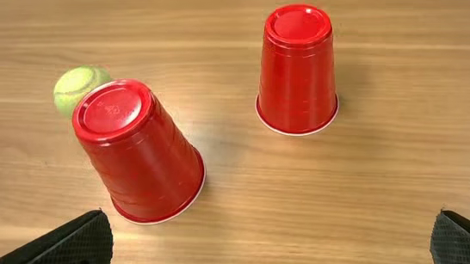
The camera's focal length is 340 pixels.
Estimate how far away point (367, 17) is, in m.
0.494
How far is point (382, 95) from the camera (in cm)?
39.9
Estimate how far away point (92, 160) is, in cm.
26.0
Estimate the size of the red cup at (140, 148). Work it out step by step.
Physical size ≈ 13.7 cm
Edges: (105, 84), (176, 215)
Size in the image = sqrt((176 - 105)^2 + (215 - 84)^2) = 149 px
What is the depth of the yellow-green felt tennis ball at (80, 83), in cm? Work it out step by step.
Physical size ≈ 5.9 cm
Edges: (56, 105), (98, 67)
Size in the image = sqrt((98 - 56)^2 + (105 - 67)^2) = 57 px
Depth = focal length * physical size / size in the image = 340 * 5.9 / 57 = 35.2 cm
